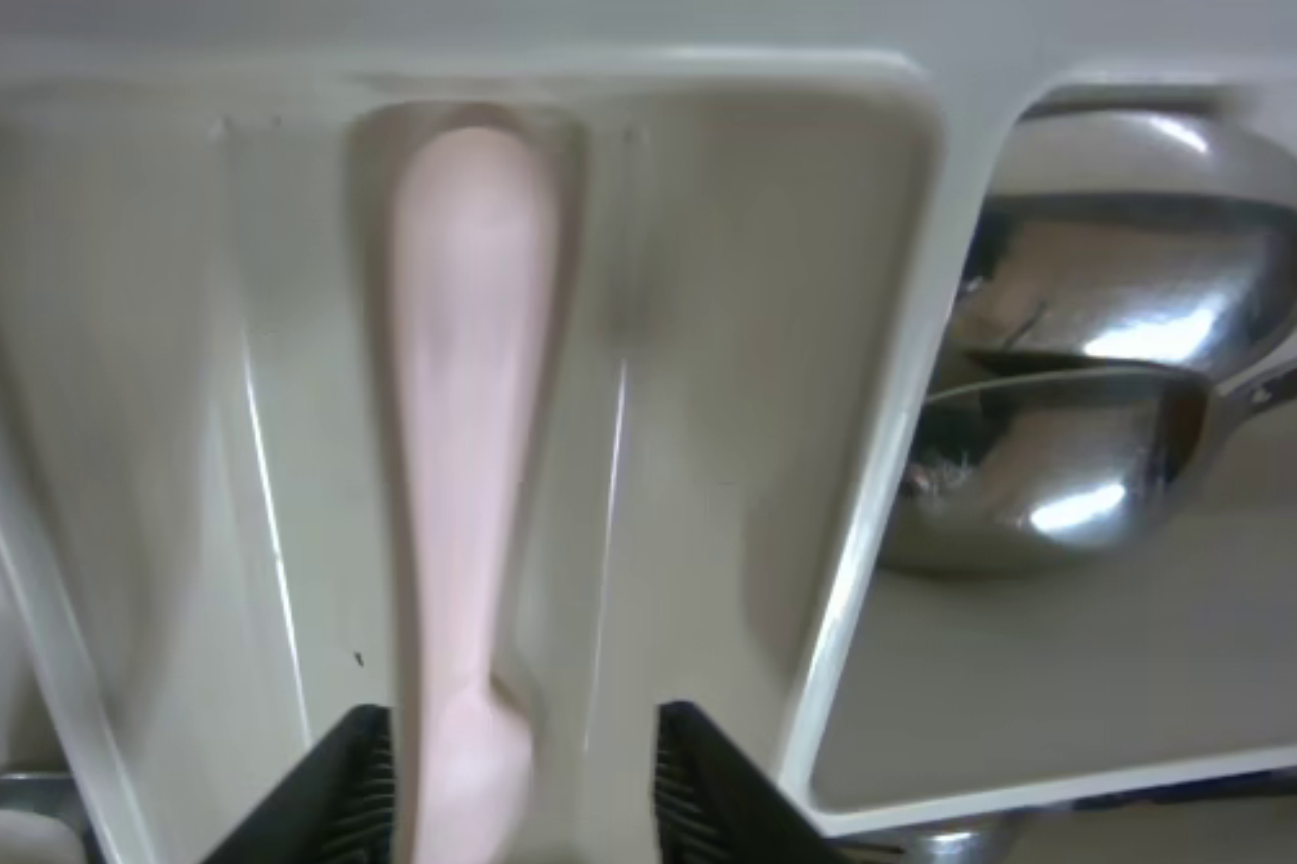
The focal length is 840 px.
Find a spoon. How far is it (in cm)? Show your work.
Pixel: (1151, 259)
Opposite edges: (1141, 359), (1149, 112)
Size in pixels = √((1149 − 1141)² + (359 − 112)²) = 247 px
Real size ≈ 3.7 cm
Distance = focal length × real size / size in pixels = 840 × 3.7 / 247 = 12.6 cm
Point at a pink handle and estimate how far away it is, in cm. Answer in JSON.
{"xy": [473, 220], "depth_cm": 10.5}
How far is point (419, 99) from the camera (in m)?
0.097
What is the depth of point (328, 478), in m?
0.128
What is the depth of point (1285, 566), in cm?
15.2
